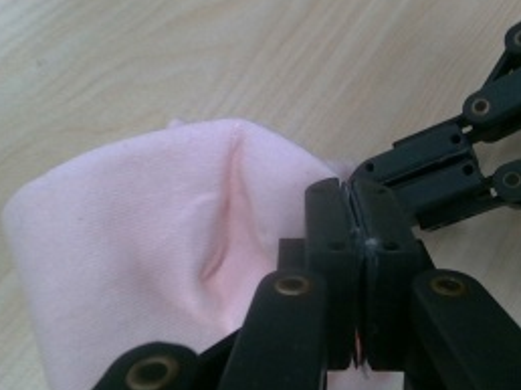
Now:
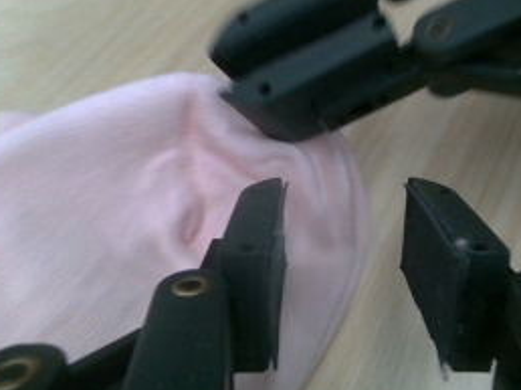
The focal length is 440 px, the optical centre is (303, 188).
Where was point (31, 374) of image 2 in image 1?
on the gripper
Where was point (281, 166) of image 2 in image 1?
hidden
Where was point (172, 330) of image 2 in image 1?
on the gripper
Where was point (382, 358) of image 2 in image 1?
out of view
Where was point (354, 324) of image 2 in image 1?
hidden
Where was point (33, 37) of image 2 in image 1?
[152, 108]
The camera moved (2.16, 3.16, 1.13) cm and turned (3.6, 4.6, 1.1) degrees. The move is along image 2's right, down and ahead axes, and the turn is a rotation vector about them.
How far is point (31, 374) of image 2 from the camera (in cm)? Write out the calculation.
In image 1: it moves with the camera, so can't triangulate
Depth by eye: about 5.2 cm
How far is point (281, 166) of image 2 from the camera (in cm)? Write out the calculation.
In image 1: hidden, so can't triangulate
Depth by eye: about 10.9 cm
